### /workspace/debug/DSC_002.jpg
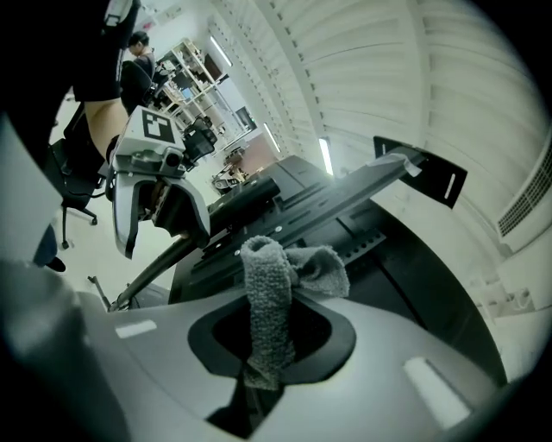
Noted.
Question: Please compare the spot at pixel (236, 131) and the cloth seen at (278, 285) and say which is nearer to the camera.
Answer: cloth seen at (278, 285)

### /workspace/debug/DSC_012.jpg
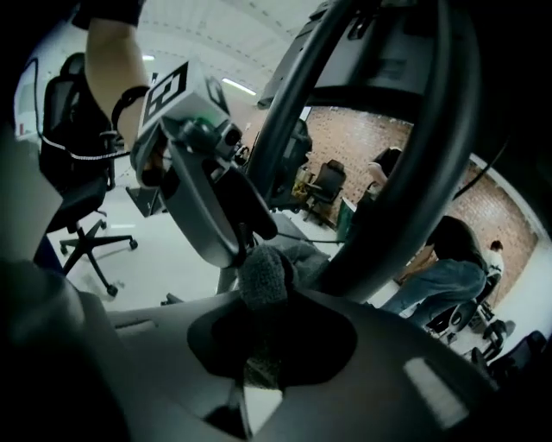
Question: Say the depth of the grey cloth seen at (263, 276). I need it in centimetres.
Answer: 7.7

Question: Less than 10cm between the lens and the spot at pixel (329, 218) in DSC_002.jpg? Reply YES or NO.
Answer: NO

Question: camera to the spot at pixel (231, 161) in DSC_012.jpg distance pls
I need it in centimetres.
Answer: 14.9

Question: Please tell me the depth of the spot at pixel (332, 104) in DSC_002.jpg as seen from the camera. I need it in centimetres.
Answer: 146.4

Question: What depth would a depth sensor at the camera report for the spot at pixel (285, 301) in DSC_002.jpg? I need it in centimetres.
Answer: 8.0

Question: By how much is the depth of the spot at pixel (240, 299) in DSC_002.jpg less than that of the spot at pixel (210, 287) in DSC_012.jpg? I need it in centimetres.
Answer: 65.5

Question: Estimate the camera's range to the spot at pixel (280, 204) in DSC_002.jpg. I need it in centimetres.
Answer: 30.1

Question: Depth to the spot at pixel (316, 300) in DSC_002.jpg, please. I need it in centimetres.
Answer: 7.5

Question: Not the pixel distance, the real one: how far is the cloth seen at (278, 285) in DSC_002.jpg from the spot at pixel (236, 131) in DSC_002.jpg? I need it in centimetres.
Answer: 544.3

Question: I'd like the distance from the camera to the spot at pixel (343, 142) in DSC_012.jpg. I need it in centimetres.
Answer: 233.1

